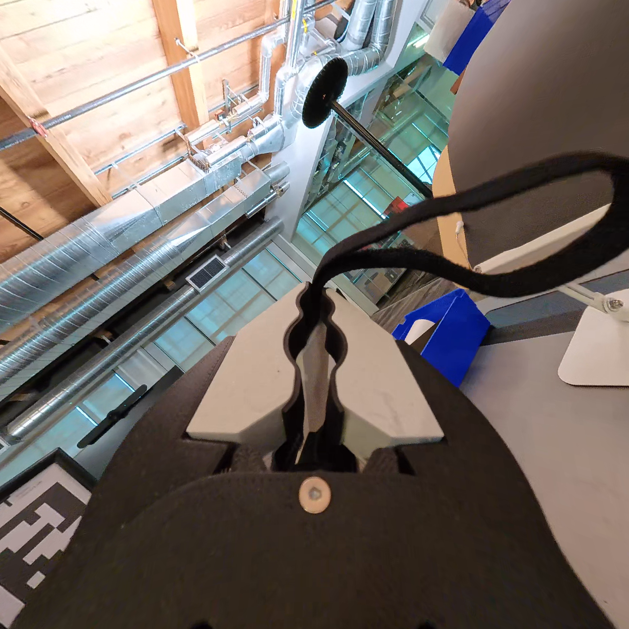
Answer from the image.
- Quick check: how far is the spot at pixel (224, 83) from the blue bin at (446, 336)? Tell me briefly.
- Estimated: 3.67 m.
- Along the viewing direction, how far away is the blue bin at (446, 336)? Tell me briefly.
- Around 0.51 m.
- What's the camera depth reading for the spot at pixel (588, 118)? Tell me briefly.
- Around 0.24 m.
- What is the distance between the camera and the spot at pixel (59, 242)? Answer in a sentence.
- Its depth is about 2.25 m.
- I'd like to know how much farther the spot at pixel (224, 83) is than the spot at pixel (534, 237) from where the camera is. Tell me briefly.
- Roughly 2.58 m.
